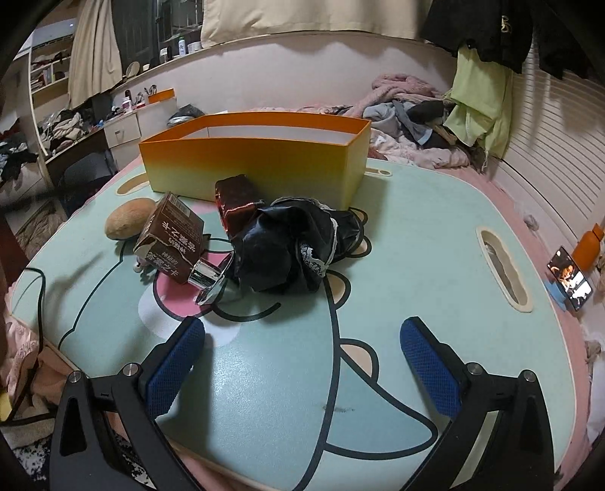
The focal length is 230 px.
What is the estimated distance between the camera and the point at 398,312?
127mm

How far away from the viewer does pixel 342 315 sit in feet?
0.42

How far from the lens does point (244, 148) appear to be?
0.16 metres

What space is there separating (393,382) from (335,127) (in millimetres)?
269

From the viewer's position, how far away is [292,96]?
1089 mm

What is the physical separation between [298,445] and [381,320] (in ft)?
0.27

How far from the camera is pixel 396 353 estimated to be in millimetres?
109

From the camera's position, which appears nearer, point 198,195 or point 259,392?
point 259,392

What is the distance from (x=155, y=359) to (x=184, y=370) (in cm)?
1.8

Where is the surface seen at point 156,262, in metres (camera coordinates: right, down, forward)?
(-0.089, 0.006, 0.123)

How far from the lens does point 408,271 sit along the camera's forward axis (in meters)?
0.15

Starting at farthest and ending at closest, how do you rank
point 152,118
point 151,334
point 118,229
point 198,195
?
point 152,118 > point 198,195 > point 118,229 > point 151,334

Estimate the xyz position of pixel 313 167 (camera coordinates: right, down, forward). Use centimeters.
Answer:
(0.9, -6.2, 15.9)

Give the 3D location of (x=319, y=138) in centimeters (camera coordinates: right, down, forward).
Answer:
(2.3, -14.5, 27.0)

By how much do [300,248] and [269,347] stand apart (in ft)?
0.18

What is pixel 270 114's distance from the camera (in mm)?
268

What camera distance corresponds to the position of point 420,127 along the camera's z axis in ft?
2.49

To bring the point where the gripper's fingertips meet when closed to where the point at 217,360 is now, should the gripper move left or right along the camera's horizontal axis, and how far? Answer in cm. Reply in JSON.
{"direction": "left", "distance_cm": 4.5}

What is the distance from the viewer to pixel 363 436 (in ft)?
0.25

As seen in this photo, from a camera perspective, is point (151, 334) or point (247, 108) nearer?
point (151, 334)

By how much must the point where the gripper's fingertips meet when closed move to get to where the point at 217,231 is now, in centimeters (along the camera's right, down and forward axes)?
(-6.9, -5.4, 5.0)

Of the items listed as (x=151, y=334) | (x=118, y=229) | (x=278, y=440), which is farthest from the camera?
(x=118, y=229)

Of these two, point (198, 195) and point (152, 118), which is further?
point (152, 118)

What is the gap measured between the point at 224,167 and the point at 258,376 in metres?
0.16

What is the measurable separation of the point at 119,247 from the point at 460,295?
281 millimetres

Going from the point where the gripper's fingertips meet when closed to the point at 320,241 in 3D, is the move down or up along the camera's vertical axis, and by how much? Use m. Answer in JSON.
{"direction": "up", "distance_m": 0.043}

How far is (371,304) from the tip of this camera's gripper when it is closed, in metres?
0.04
